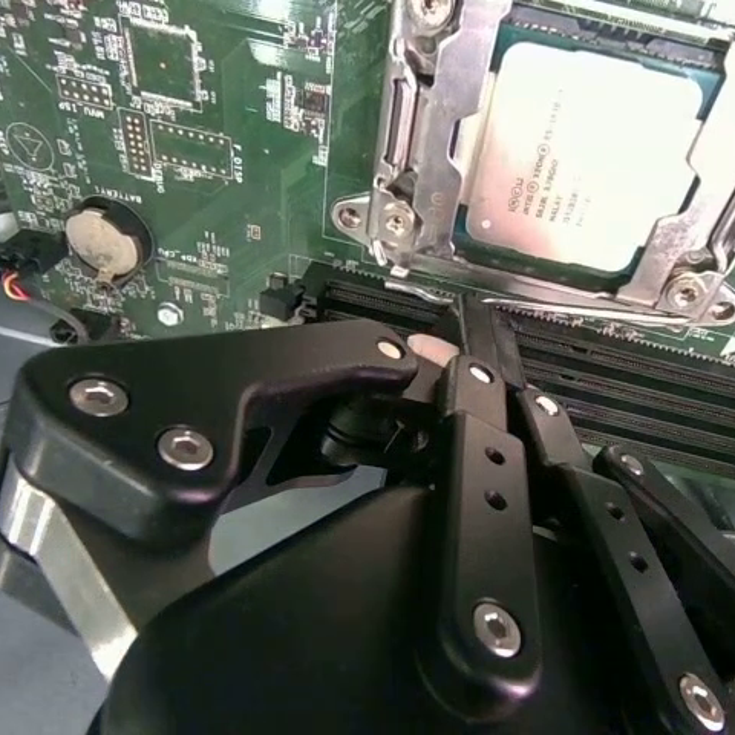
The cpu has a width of four centimetres.
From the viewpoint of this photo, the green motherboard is fourteen centimetres away.
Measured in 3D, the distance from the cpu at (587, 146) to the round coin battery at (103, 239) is thirteen centimetres.
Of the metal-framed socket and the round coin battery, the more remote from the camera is the round coin battery.
